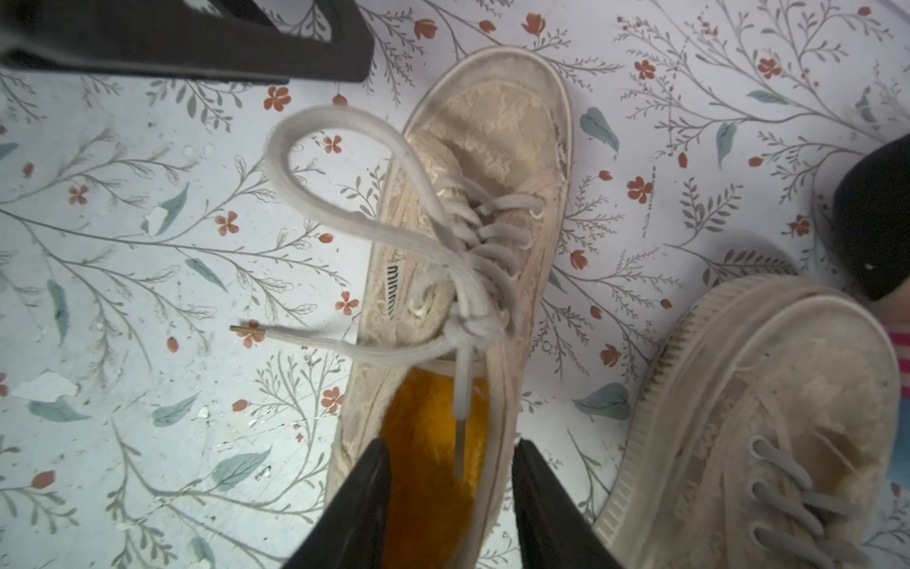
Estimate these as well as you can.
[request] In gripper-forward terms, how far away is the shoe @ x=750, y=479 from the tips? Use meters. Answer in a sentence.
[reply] In the gripper's forward direction, the gap from the tips to the shoe @ x=750, y=479 measures 0.022 meters.
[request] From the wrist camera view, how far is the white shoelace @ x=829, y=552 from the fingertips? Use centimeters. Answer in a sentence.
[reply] The distance from the fingertips to the white shoelace @ x=829, y=552 is 14.8 centimeters.
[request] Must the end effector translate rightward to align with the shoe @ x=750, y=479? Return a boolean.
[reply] True
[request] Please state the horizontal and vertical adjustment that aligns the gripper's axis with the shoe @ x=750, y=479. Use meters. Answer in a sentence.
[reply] The in-plane displacement from the gripper axis to the shoe @ x=750, y=479 amounts to 0.124 meters to the right and 0.041 meters down.
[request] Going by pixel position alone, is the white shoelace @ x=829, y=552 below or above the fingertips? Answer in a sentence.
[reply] In the image, the white shoelace @ x=829, y=552 is below the fingertips.
